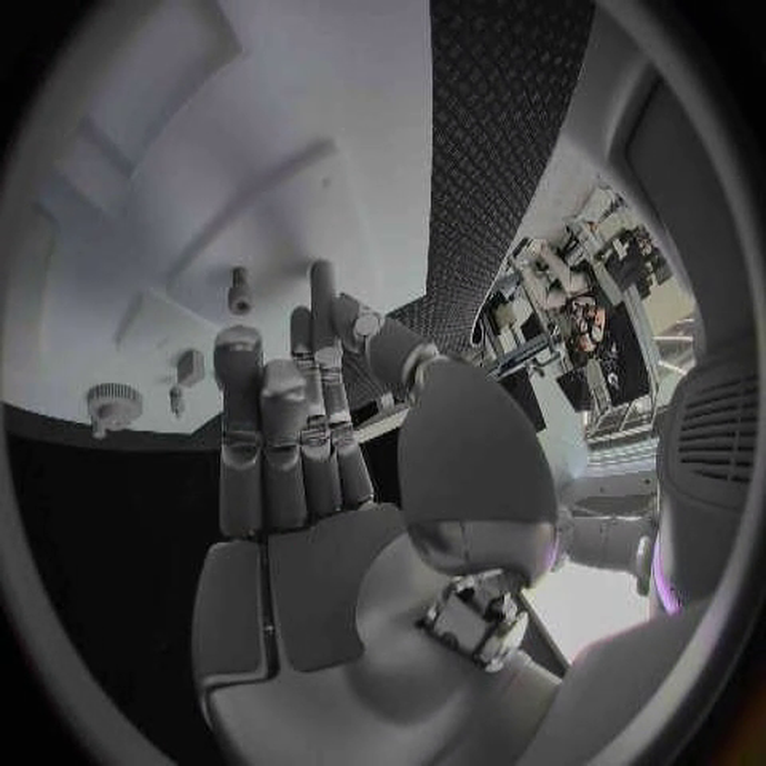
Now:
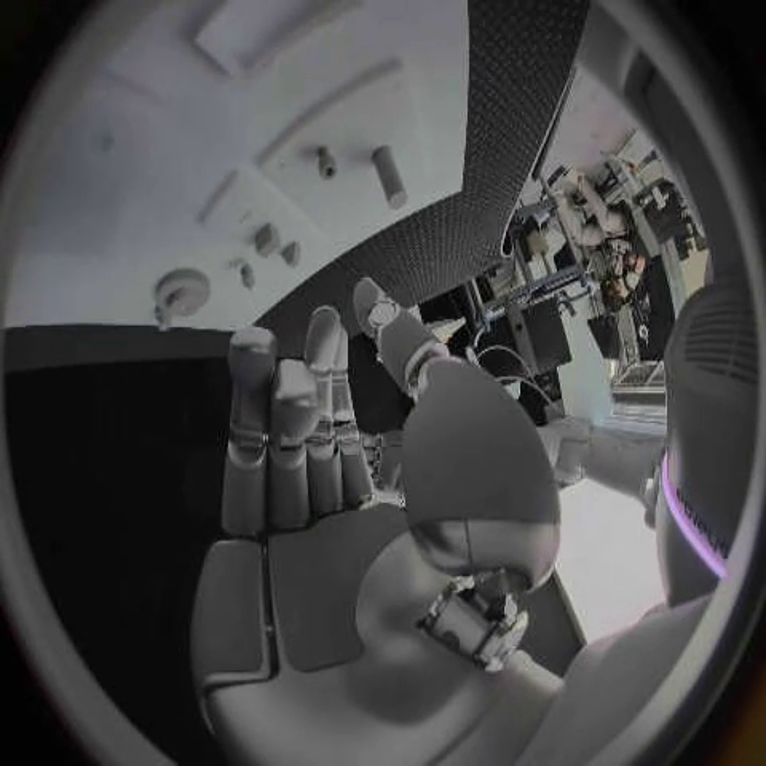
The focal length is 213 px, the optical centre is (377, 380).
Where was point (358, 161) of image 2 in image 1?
[288, 279]
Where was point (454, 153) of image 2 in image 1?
[414, 256]
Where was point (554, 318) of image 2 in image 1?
[525, 385]
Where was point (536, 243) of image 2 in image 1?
[504, 316]
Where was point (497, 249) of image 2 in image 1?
[466, 341]
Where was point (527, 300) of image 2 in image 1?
[498, 373]
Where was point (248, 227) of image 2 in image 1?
[167, 352]
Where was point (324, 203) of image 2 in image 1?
[256, 324]
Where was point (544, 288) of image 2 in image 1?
[514, 359]
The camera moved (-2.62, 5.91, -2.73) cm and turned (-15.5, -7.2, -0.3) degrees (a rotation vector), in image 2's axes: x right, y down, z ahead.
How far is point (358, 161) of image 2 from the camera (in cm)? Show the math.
Same point in image 1: (288, 279)
Lens distortion: too large to triangulate
Depth: about 14.0 cm
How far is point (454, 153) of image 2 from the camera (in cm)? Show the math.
Same point in image 1: (414, 256)
Lens distortion: too large to triangulate
Depth: about 15.7 cm
